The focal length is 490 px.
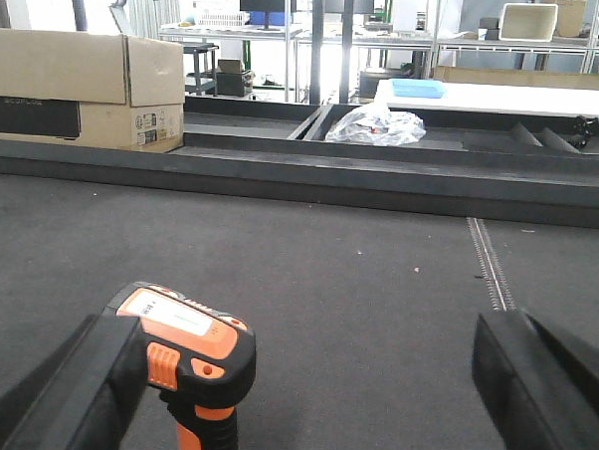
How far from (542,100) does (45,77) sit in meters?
1.881

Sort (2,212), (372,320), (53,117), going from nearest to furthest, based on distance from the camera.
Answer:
(372,320)
(2,212)
(53,117)

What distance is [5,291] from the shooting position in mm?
676

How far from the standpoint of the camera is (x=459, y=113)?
5.948 feet

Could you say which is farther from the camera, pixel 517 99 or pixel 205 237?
pixel 517 99

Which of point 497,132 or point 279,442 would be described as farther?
point 497,132

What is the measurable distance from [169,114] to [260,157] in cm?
23.2

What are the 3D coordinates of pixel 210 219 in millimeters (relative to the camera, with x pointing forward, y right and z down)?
(884, -159, -10)

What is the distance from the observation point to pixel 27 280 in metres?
0.699

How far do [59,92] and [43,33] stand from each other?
11.0cm

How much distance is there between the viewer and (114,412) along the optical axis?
9.3cm

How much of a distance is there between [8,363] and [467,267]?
0.609 metres

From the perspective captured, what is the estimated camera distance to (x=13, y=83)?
0.988 metres

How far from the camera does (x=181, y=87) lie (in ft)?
3.878

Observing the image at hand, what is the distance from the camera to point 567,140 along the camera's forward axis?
165.2cm

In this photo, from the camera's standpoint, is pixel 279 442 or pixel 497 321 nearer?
pixel 497 321

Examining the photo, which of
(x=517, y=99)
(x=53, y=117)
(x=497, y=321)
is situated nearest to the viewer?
(x=497, y=321)

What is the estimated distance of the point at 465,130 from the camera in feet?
5.830

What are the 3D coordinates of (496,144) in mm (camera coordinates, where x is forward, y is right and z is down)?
(1607, 642, -262)

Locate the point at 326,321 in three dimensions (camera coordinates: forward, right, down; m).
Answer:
(0.625, 0.035, 0.121)

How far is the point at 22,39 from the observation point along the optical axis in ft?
3.121

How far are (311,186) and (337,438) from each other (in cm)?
54.6

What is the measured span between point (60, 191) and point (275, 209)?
1.415 feet
